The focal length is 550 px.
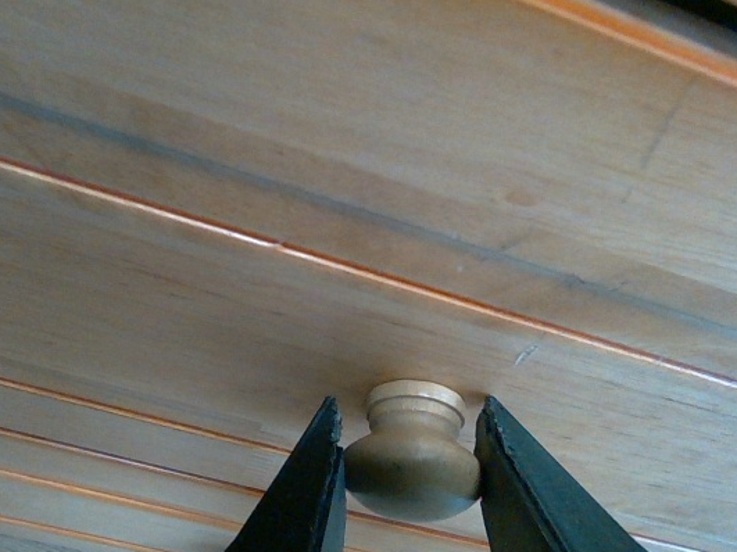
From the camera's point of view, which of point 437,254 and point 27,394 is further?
point 27,394

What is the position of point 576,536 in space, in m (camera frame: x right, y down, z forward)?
(0.025, 0.031, 0.066)

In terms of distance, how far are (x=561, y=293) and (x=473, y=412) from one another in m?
0.04

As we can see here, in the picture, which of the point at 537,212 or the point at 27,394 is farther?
the point at 27,394

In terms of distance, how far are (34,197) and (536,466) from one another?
0.08 meters

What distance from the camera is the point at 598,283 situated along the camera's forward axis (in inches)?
2.83

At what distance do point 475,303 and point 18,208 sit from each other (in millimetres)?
62

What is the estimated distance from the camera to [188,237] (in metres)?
0.07

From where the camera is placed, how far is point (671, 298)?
2.86 inches

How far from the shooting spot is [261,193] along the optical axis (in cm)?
6.5

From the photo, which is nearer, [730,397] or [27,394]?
[730,397]

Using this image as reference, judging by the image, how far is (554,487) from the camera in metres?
0.07

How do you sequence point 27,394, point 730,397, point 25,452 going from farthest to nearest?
point 25,452
point 27,394
point 730,397

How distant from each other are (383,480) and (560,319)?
0.04 meters

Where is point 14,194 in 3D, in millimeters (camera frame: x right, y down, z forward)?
(-45, -10, 68)

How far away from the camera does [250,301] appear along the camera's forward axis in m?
0.08

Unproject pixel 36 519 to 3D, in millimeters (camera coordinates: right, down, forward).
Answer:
(-129, 95, 207)

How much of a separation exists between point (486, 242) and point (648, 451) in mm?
65

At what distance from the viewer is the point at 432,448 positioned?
0.277 ft

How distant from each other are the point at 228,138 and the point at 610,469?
10.1 centimetres

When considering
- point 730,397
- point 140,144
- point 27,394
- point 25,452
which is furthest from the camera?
point 25,452

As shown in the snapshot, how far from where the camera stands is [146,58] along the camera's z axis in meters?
0.06

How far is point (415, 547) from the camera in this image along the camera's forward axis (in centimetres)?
16.8
